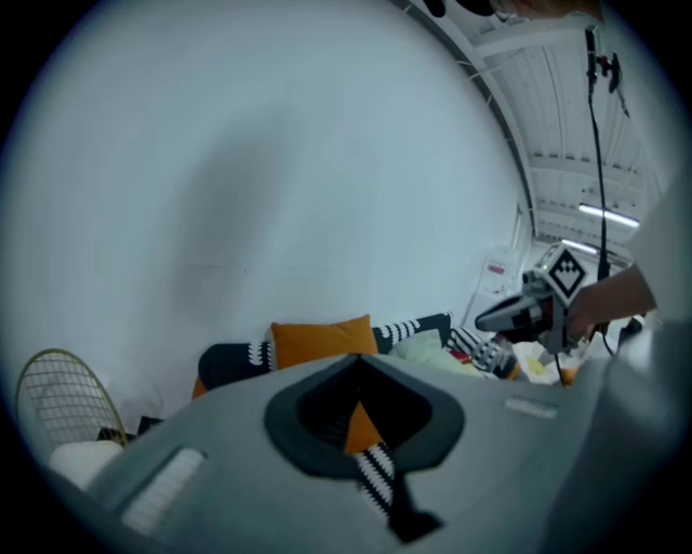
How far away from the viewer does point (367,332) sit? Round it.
77 centimeters
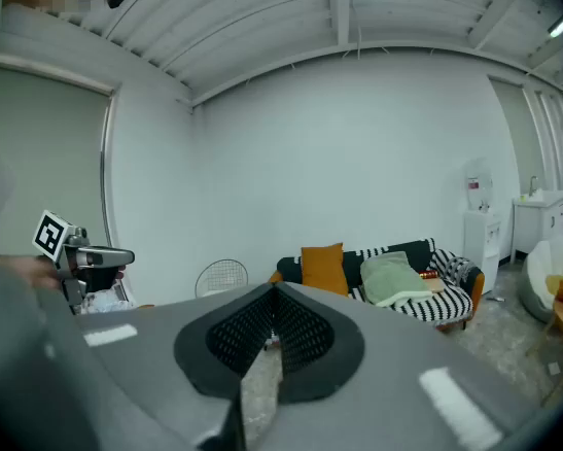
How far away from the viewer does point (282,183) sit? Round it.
182 centimeters
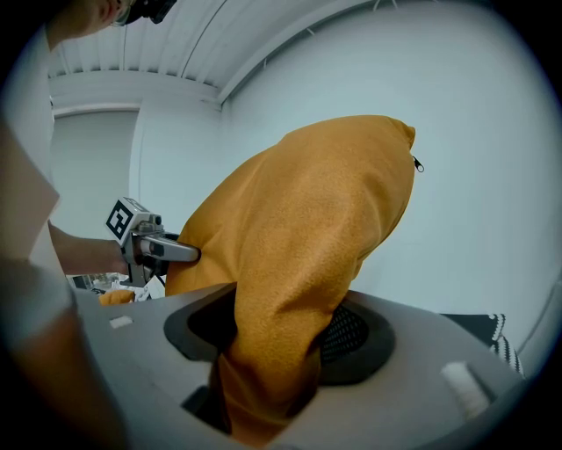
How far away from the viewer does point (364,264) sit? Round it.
74 centimeters
